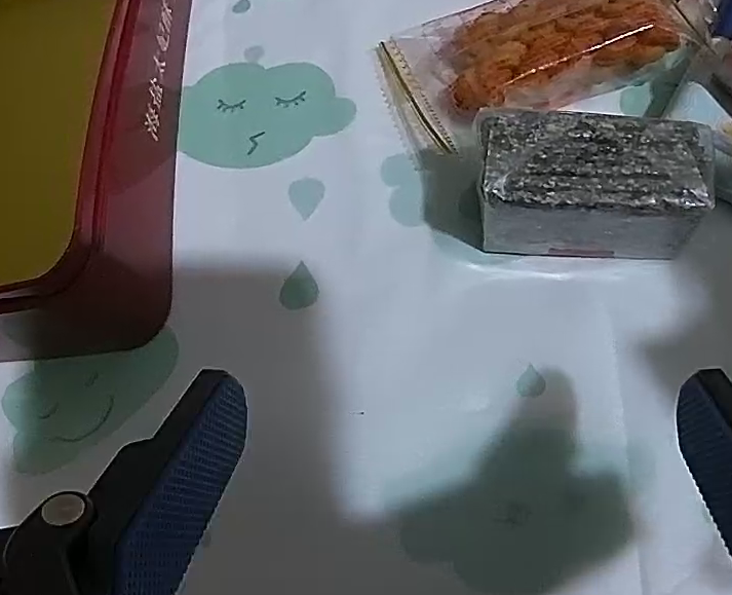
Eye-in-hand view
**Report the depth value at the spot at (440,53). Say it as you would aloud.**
one hundred eighty-nine millimetres

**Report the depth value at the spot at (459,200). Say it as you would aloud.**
one hundred eighty-two millimetres

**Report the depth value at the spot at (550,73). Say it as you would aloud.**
one hundred seventy-two millimetres

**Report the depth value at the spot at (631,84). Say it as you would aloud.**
one hundred eighty-five millimetres

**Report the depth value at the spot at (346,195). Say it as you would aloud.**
one hundred eighty-eight millimetres

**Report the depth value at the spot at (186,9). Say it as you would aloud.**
two hundred nineteen millimetres

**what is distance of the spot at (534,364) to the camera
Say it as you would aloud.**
one hundred sixty-four millimetres

